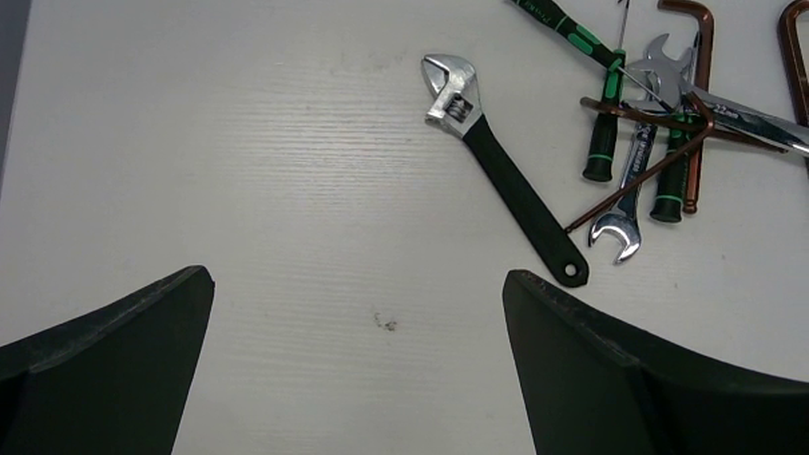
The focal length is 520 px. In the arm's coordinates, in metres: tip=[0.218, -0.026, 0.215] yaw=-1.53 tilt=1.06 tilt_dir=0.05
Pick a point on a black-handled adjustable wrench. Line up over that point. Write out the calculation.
Black-handled adjustable wrench: pixel (451, 76)
Spot straight below the gripper: (372, 299)
Gap right in the image ≈ 0.055 m
Gap up in the image ≈ 0.154 m
Image right, in the arm's axes = (cos(yaw), sin(yaw)) = (cos(-1.53), sin(-1.53)) = (0.041, -0.999)
Image up, in the arm's axes = (-sin(yaw), cos(yaw)) = (0.999, 0.041)
Move = gap right × image right + gap up × image up = 0.055 × (0.041, -0.999) + 0.154 × (0.999, 0.041) = (0.156, -0.049) m
Goal = tip + move = (0.218, -0.026) + (0.156, -0.049) = (0.374, -0.075) m
Distance to move = √(0.156² + (-0.049)²) = 0.164 m
Lined up to begin with (within 0.02 m)? 0.164 ≥ 0.02, so no
